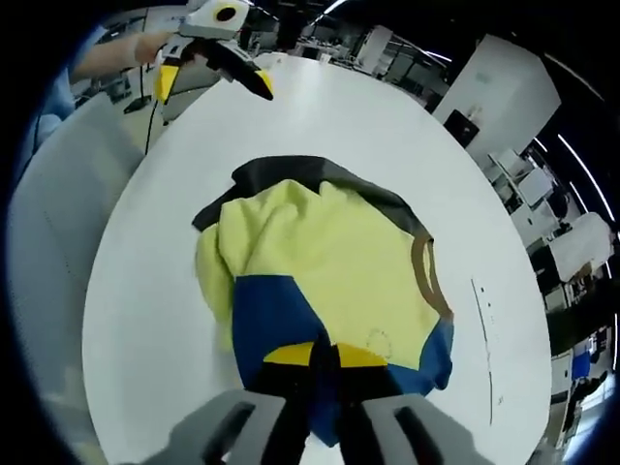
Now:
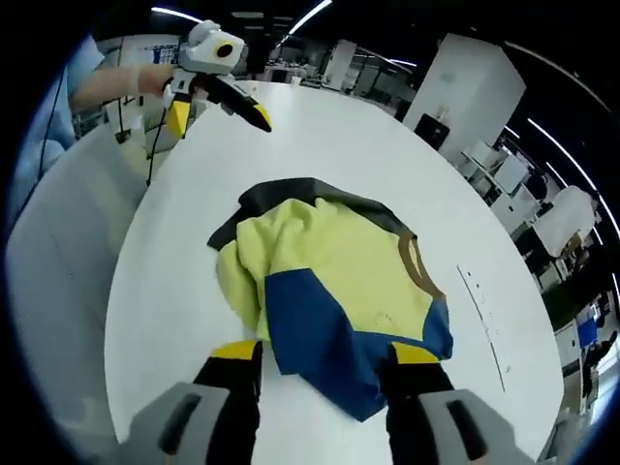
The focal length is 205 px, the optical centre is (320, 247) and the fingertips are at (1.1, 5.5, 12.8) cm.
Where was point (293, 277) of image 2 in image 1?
[267, 283]
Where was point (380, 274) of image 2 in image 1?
[384, 281]
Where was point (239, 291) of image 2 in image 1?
[215, 282]
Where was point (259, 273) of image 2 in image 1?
[237, 265]
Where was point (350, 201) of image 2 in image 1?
[363, 190]
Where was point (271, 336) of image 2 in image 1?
[235, 348]
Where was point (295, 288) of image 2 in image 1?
[269, 295]
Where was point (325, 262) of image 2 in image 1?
[320, 260]
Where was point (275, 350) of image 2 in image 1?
[238, 363]
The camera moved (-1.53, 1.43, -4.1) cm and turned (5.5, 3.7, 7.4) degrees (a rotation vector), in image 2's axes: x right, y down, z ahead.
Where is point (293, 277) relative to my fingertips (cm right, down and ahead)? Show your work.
In image 1: (267, 283)
Lens distortion: small
Corrected for the turn = (267, 283) rotated by (-5.5, -3.7, -7.4) degrees = (258, 312)
Shift in x = 258 − 293 = -35 px
Pixels from centre = 258 − 320 = -62 px
Depth = (focal length × move right − pixels from centre × move ahead) / shift = (205 × (-1.53) − (-62) × (-4.1)) / (-35) = (-313.65 − 254.2) / (-35) = -567.85 / (-35) = 16.2 cm
Right of the camera = (x − centre x) × depth / focal length = (293 − 320) × 16.2 / 205 = -2.1 cm
Down from the camera = (y − centre y) × depth / focal length = (277 − 247) × 16.2 / 205 = 2.4 cm
Offset = (right, down, depth) − fingertips = (-2.1, 2.4, 16.2) − (1.1, 5.5, 12.8) = (-3.2, -3.1, 3.4) cm
Between the fingers? no
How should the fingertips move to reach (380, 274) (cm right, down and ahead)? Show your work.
In image 1: (384, 281)
Lens distortion: small
Corrected for the turn = (384, 281) rotated by (-5.5, -3.7, -7.4) degrees = (376, 293)
Shift in y = 293 − 274 = 19 px
Pixels from centre = 293 − 247 = 46 px
Depth = (focal length × move down − pixels from centre × move ahead) / shift = (205 × 1.43 − 46 × (-4.1)) / 19 = (293.15 − (-188.6)) / 19 = 481.75 / 19 = 25.4 cm
Right of the camera ≈ 7.7 cm
Down from the camera ≈ 3.6 cm
Offset = (right, down, depth) − fingertips = (7.7, 3.6, 25.4) − (1.1, 5.5, 12.8) = (6.6, -1.9, 12.6) cm
Between the fingers? no
